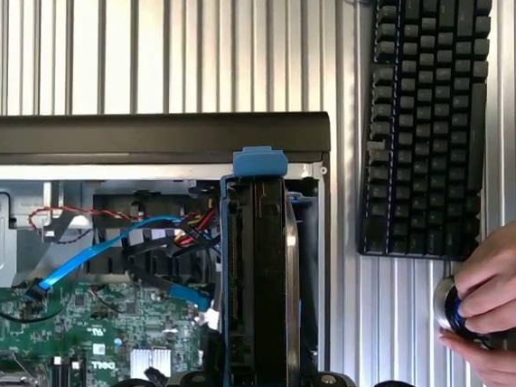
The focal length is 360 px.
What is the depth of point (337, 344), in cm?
40.9
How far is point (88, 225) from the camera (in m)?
0.319
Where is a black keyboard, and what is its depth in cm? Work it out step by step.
Pixel: (426, 135)
Edge pixels: (370, 121), (484, 128)
Size in pixels = √((484 − 370)² + (128 − 121)²) = 114 px
True size ≈ 12.0 cm
Depth = focal length × true size / size in pixels = 360 × 12.0 / 114 = 37.9 cm
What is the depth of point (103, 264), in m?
0.324
